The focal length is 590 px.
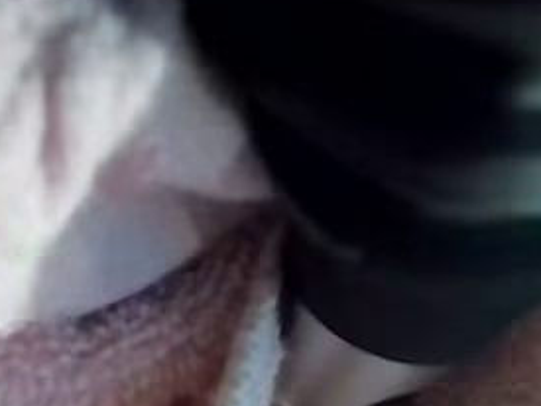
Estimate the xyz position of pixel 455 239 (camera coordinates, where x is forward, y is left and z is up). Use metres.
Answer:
(0.079, -0.022, -0.005)

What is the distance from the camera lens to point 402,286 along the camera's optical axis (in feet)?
0.264

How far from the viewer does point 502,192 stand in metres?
0.075

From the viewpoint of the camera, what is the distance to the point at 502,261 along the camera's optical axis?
0.081 meters

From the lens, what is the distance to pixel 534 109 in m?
0.069

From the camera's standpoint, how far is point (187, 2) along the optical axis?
0.262 ft

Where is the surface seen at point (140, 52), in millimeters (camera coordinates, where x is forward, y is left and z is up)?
(76, 17, 19)

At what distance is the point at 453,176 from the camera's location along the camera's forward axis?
0.243 feet

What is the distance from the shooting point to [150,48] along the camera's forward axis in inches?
3.02

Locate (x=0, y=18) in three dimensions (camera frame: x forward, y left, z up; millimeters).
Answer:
(67, 32, 22)

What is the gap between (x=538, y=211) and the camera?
0.078m

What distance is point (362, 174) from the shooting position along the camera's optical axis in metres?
0.077
